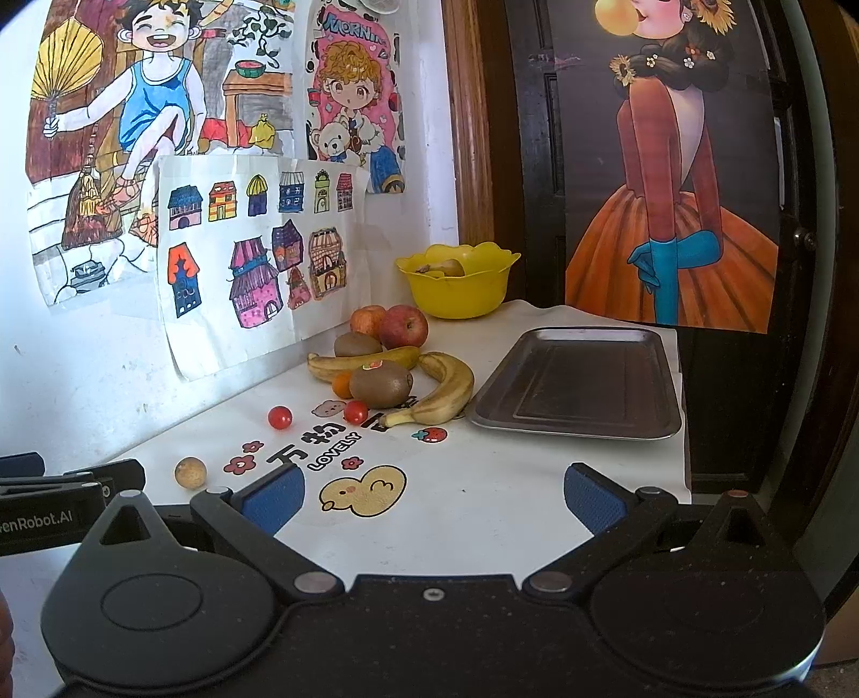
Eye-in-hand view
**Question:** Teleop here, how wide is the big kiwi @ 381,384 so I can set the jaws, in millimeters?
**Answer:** Looks like 66 mm.

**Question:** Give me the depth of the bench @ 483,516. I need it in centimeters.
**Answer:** Its depth is about 27.2 cm.

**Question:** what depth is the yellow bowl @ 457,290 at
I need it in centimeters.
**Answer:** It's 65.7 cm away.

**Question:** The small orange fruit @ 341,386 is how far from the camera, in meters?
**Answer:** 0.453 m, roughly.

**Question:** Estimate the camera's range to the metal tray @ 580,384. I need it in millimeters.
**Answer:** Approximately 446 mm.

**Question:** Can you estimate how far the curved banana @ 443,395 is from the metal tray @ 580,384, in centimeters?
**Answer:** Estimated: 16.9 cm.

